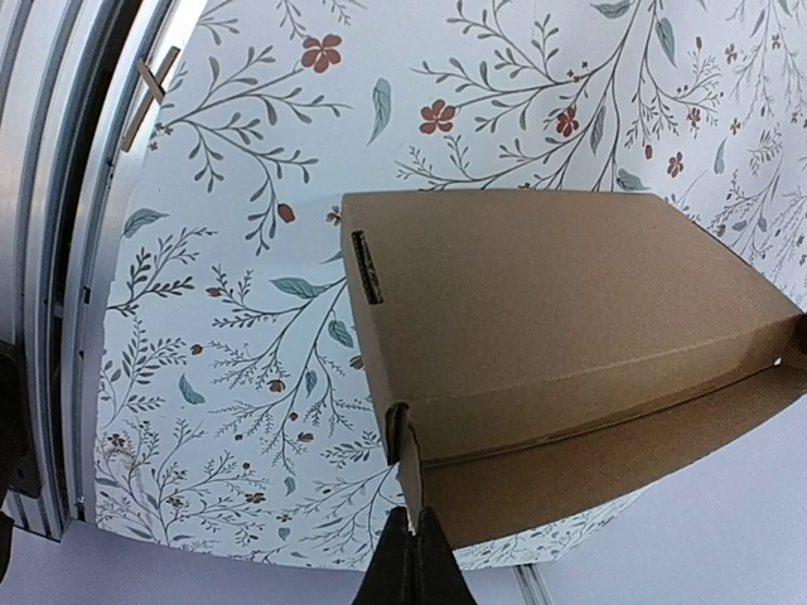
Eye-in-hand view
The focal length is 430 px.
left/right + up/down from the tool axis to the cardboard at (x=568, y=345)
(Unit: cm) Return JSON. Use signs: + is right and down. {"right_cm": 4.5, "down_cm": -2.7}
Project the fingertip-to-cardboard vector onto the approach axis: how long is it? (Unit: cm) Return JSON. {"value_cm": 3.7}
